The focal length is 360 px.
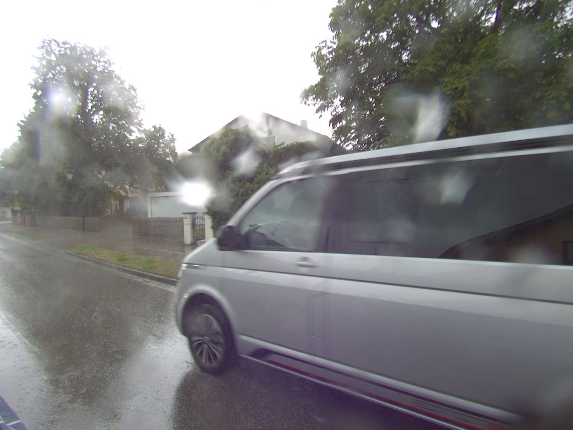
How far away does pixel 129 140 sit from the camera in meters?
29.1

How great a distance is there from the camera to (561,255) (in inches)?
70.9

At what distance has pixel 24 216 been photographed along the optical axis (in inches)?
1601

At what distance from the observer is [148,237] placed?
17472 millimetres

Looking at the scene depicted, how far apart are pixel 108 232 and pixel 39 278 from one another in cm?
1791

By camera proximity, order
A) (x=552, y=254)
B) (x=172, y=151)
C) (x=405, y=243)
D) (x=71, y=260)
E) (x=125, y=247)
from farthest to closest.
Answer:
(x=172, y=151) > (x=125, y=247) > (x=71, y=260) > (x=405, y=243) > (x=552, y=254)

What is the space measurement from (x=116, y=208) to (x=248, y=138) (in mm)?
41824

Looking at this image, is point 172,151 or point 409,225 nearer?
point 409,225

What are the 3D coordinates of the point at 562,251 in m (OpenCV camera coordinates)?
(1.31, 0.17, 1.77)

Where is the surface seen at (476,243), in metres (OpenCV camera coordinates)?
(1.02, 0.15, 1.99)

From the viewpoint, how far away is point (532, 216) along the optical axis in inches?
73.3

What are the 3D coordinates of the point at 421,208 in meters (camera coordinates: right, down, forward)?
(0.82, -0.04, 2.22)

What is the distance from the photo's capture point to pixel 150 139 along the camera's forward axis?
29527 millimetres

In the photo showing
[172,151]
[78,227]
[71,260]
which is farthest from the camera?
[172,151]

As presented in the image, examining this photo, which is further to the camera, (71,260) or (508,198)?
(71,260)

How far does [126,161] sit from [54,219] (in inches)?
343

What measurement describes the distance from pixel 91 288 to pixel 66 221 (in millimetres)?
5675

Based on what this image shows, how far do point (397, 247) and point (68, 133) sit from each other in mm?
32440

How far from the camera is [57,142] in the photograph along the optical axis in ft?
88.3

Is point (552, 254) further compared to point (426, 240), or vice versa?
point (426, 240)

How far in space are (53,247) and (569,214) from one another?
20.3 meters

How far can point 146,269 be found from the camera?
9.40 meters

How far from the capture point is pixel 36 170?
100 feet
